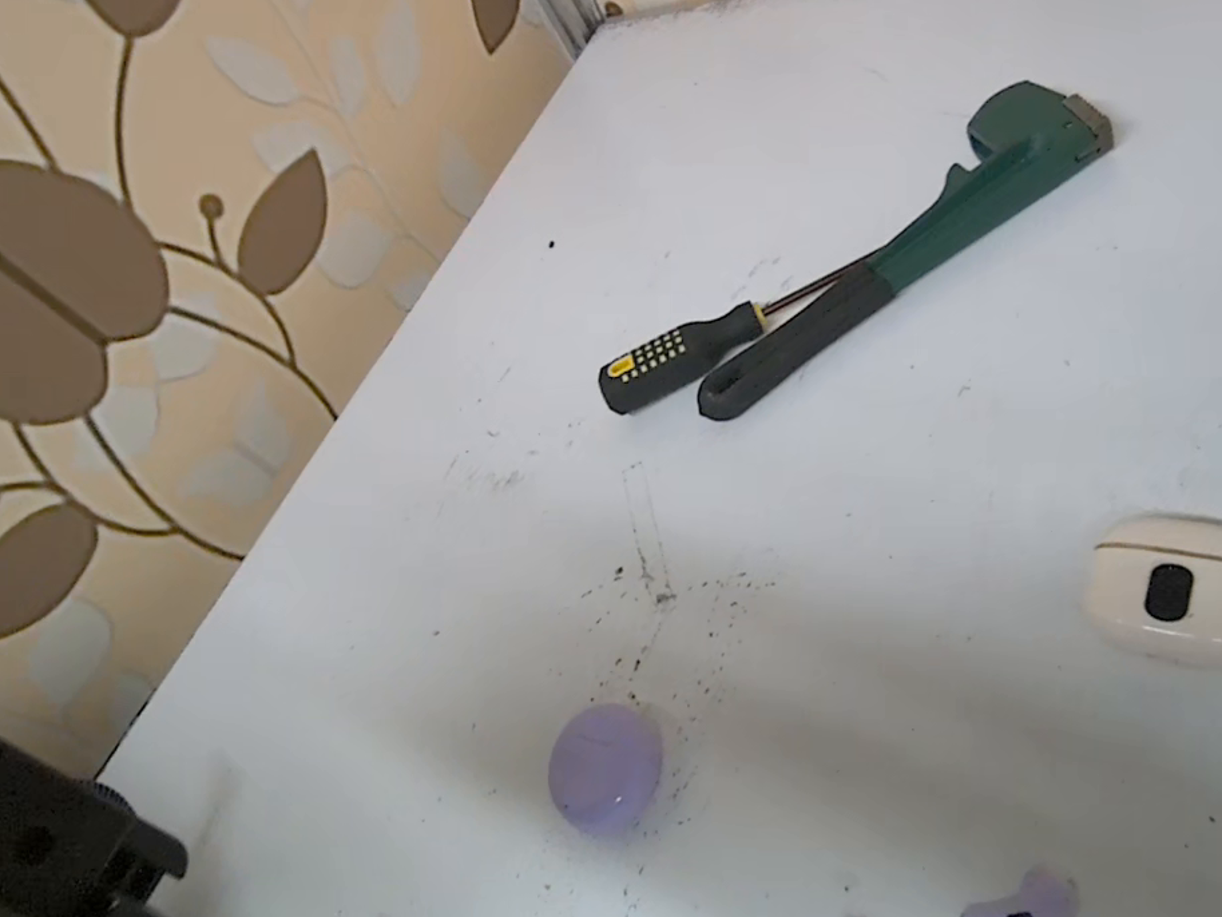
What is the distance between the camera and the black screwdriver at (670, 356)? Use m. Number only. 0.471
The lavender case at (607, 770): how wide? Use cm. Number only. 4.7
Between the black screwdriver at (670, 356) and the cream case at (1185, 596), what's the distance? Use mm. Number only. 257
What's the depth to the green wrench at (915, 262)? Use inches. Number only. 17.1
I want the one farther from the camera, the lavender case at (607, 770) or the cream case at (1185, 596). lavender case
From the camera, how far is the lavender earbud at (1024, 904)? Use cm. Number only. 27.8
